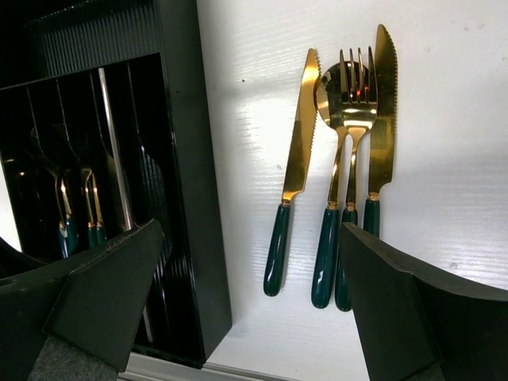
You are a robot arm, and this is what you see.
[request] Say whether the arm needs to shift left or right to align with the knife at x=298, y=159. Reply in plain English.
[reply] Pretty sure it's right.
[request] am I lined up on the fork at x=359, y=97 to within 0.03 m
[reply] No
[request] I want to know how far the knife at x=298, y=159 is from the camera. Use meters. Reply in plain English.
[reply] That's 0.238 m.
